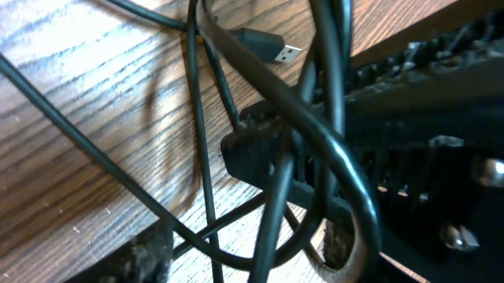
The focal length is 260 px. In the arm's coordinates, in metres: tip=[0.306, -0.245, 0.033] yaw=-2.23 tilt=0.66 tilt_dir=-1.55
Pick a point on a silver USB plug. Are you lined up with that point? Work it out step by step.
Silver USB plug: pixel (277, 49)
Going straight down, the gripper lands at: (208, 203)
Gap right in the image ≈ 0.035 m
Gap up in the image ≈ 0.081 m
Image right, in the arm's axes = (cos(yaw), sin(yaw)) = (cos(-2.23), sin(-2.23)) = (-0.612, -0.790)
Image up, in the arm's axes = (-sin(yaw), cos(yaw)) = (0.790, -0.612)
Move = gap right × image right + gap up × image up = 0.035 × (-0.612, -0.790) + 0.081 × (0.790, -0.612) = (0.043, -0.077) m
Target = tip + move = (0.306, -0.245) + (0.043, -0.077) = (0.349, -0.322) m
Distance to move = √(0.043² + (-0.077)²) = 0.088 m
Lined up (within 0.02 m)? 0.088 ≥ 0.02, so no
